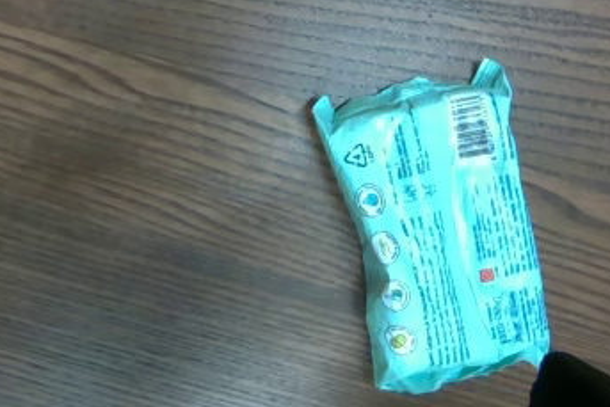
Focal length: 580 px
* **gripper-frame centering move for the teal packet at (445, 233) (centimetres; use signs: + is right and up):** [+8, -5]
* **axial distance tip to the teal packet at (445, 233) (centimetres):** 12
